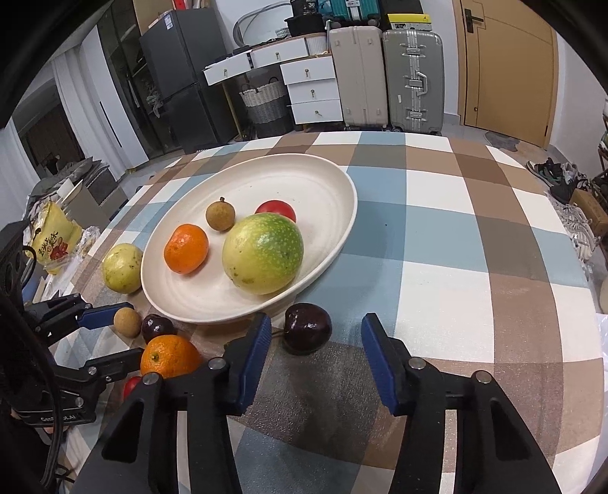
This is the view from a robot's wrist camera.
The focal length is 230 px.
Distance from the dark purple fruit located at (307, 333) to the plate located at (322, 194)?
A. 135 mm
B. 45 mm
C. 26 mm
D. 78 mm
A.
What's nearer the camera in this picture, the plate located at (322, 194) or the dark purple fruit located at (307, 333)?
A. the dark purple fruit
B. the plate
A.
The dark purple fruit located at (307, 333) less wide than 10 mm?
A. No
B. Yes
A.
